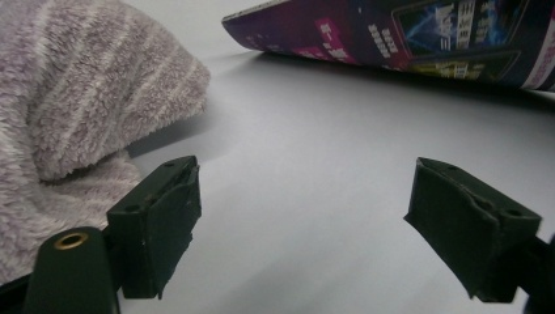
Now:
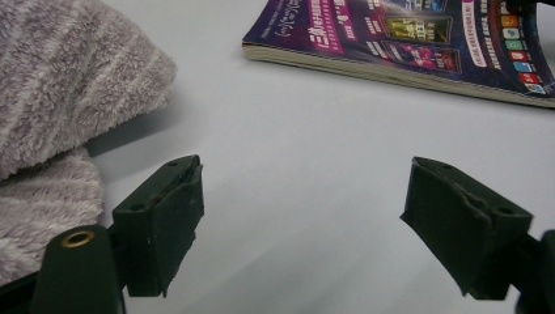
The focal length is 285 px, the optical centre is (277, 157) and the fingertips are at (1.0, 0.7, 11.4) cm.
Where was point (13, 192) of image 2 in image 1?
[69, 191]
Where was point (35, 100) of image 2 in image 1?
[93, 107]
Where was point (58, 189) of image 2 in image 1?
[106, 188]
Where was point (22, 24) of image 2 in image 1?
[84, 38]
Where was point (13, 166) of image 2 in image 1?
[71, 167]
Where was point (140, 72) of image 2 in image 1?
[181, 81]
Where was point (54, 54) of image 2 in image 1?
[109, 65]
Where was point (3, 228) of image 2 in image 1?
[67, 223]
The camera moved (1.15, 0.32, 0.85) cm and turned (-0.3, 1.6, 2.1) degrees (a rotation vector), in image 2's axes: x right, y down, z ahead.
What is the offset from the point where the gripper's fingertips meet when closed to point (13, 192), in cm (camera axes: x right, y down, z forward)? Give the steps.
Same point in image 1: (69, 191)
Lens distortion: small
With the camera's turn undone = (69, 191) rotated by (0.3, -1.6, -2.1) degrees = (58, 198)
Parallax in x = 58 - 13 = 45 px
Pixels from centre = 58 - 277 = -219 px
Depth = (focal length * move right - pixels from centre * move ahead) / parallax = (285 * 1.15 - (-219) * 0.85) / 45 = (327.75 - (-186.15)) / 45 = 513.9 / 45 = 11.4 cm
Right of the camera = (x - centre x) * depth / focal length = (13 - 277) * 11.4 / 285 = -10.6 cm
Down from the camera = (y - centre y) * depth / focal length = (192 - 157) * 11.4 / 285 = 1.4 cm
Offset = (right, down, depth) - fingertips = (-10.6, 1.4, 11.4) - (1.0, 0.7, 11.4) = (-11.6, 0.7, 0.0) cm
Between the fingers? no
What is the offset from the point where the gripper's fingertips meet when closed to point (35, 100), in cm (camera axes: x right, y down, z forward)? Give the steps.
Same point in image 1: (93, 107)
Lens distortion: small
With the camera's turn undone = (93, 107) rotated by (0.3, -1.6, -2.1) degrees = (80, 112)
Parallax in x = 80 - 35 = 45 px
Pixels from centre = 80 - 277 = -197 px
Depth = (focal length * move right - pixels from centre * move ahead) / parallax = (285 * 1.15 - (-197) * 0.85) / 45 = (327.75 - (-167.45)) / 45 = 495.2 / 45 = 11.0 cm
Right of the camera = (x - centre x) * depth / focal length = (35 - 277) * 11.0 / 285 = -9.3 cm
Down from the camera = (y - centre y) * depth / focal length = (100 - 157) * 11.0 / 285 = -2.2 cm
Offset = (right, down, depth) - fingertips = (-9.3, -2.2, 11.0) - (1.0, 0.7, 11.4) = (-10.3, -2.9, -0.4) cm
Between the fingers? no
